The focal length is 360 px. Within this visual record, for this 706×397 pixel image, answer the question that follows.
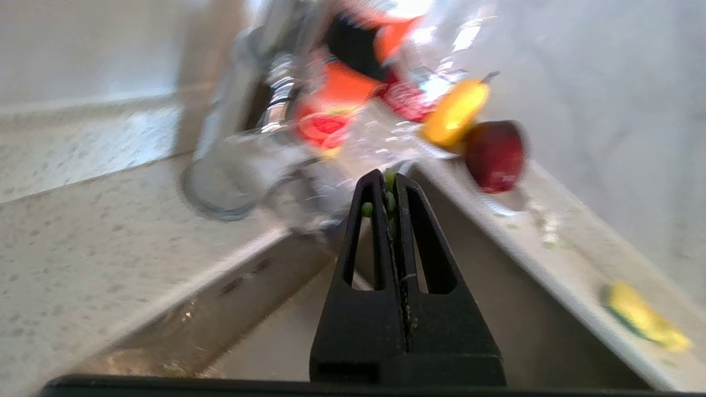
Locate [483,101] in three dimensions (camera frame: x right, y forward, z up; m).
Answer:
(0.173, 0.480, 0.130)

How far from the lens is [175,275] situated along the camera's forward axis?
0.715ft

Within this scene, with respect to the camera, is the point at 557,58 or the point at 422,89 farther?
the point at 557,58

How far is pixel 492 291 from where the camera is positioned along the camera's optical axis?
0.482m

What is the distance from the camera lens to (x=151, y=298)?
0.204 m

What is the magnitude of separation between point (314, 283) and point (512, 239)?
28.5 cm

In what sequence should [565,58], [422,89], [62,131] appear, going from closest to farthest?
[62,131] → [422,89] → [565,58]

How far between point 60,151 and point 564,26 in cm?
52.1

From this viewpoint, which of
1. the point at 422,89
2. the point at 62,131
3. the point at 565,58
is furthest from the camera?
the point at 565,58

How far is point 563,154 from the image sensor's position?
49.0cm

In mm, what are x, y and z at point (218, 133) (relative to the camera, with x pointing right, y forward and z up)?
(-84, 218, 39)

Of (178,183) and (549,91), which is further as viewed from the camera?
(549,91)

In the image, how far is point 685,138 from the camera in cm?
41.4

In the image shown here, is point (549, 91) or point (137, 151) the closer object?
point (137, 151)

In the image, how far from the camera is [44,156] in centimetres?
20.3

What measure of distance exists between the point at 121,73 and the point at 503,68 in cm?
45.4

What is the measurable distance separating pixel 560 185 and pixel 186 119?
0.482m

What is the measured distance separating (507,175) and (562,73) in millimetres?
155

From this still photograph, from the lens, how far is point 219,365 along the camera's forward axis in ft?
1.354

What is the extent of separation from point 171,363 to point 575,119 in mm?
530

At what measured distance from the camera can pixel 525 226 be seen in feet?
1.549

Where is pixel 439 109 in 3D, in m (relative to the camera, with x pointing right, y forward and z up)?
(0.109, 0.458, 0.114)

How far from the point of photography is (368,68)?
10.67 inches
